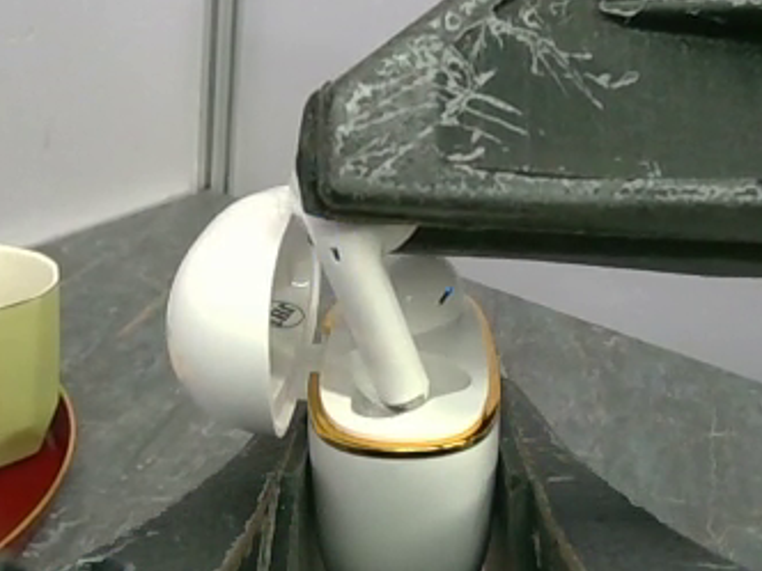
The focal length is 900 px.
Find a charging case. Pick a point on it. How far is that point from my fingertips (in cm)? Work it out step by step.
Where the fingertips would meet: at (411, 403), depth ~ 14.9 cm
Charging case: at (400, 480), depth ~ 9.6 cm
Ahead = object depth - fingertip depth = 9.6 - 14.9 = -5.3 cm
Right of the fingertips ~ -0.1 cm
Down from the fingertips ~ 0.2 cm
Distance = sqrt(ahead**2 + right**2 + down**2) = sqrt((-5.3)**2 + (-0.1)**2 + 0.2**2) = 5.3 cm
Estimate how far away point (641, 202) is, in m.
0.093
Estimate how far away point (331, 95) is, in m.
0.090
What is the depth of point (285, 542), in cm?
8.6
